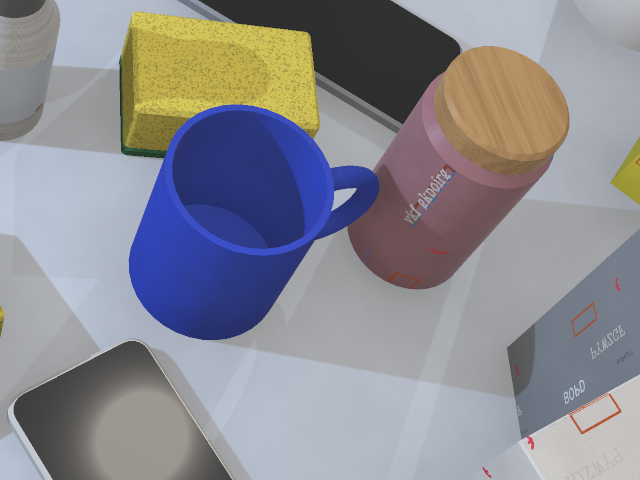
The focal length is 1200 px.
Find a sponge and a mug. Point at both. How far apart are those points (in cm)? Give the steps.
Sponge: pixel (208, 75), depth ≈ 56.2 cm
Mug: pixel (241, 203), depth ≈ 56.4 cm
Gap across the image ≈ 6.2 cm
Depth gap = 56.4 − 56.2 = 0.2 cm
Total distance = √(gap across the image² + depth gap²) = √(6.2² + 0.2²) = 6.2 cm
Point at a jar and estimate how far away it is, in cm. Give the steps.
Location: (460, 165)
Opposite edges: (404, 122), (507, 214)
Apparent size = √((507 − 404)² + (214 − 122)²) = 138 px
Physical size ≈ 6.1 cm
Depth = focal length × physical size / apparent size = 1200 × 6.1 / 138 = 53.0 cm
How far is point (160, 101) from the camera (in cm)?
54.7
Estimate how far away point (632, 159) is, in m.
0.643
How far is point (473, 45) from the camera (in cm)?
67.9
